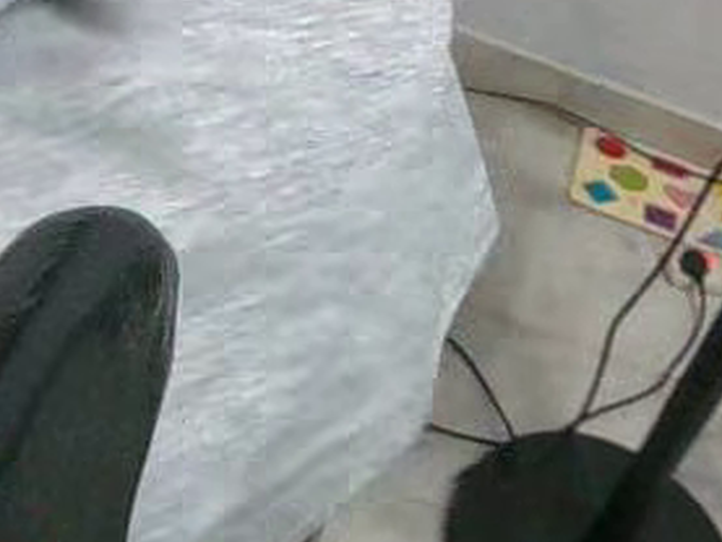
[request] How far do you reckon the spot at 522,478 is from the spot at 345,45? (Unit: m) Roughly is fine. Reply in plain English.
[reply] The real-world distance between the spot at 522,478 and the spot at 345,45 is approximately 0.86 m.
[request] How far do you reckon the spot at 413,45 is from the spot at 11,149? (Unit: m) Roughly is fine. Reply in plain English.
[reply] The real-world distance between the spot at 413,45 and the spot at 11,149 is approximately 0.10 m.
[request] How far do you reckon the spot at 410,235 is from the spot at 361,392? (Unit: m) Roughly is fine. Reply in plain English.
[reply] The real-world distance between the spot at 410,235 and the spot at 361,392 is approximately 0.04 m.
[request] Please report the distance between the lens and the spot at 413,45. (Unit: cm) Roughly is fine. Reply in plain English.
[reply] The spot at 413,45 lies at roughly 24 cm from the camera.
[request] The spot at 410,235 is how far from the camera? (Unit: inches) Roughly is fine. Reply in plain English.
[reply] In camera coordinates, the spot at 410,235 has a depth of 9 in.
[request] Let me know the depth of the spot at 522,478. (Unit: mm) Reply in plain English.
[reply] Looking through the camera, the spot at 522,478 is about 1038 mm away.
